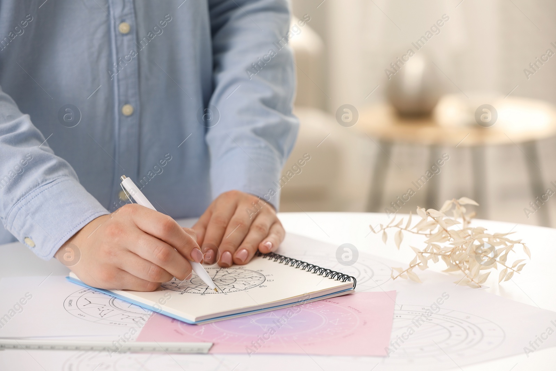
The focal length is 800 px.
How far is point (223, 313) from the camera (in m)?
0.591
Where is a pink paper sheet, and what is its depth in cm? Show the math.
Pixel: (293, 329)
Endpoints: (137, 340), (391, 322)
Apparent span = √((391 − 137)² + (340 − 322)²) = 255 px
True span ≈ 18.4 cm
Distance = focal length × true span / apparent span = 800 × 18.4 / 255 = 57.7 cm
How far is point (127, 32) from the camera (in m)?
0.825
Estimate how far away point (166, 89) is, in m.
0.881
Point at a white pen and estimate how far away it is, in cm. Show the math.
Pixel: (148, 204)
Endpoints: (121, 176), (217, 291)
Apparent span = √((217 − 121)² + (291 − 176)²) = 150 px
True span ≈ 12.4 cm
Distance = focal length × true span / apparent span = 800 × 12.4 / 150 = 66.1 cm
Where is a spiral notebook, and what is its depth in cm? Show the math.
Pixel: (240, 290)
Endpoints: (69, 279), (354, 279)
Apparent span = 354 − 69 = 285 px
True span ≈ 22.7 cm
Distance = focal length × true span / apparent span = 800 × 22.7 / 285 = 63.7 cm
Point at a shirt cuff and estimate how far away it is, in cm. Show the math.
Pixel: (52, 215)
Endpoints: (13, 234), (92, 195)
Apparent span = √((92 − 13)² + (234 − 195)²) = 88 px
True span ≈ 7.4 cm
Distance = focal length × true span / apparent span = 800 × 7.4 / 88 = 67.3 cm
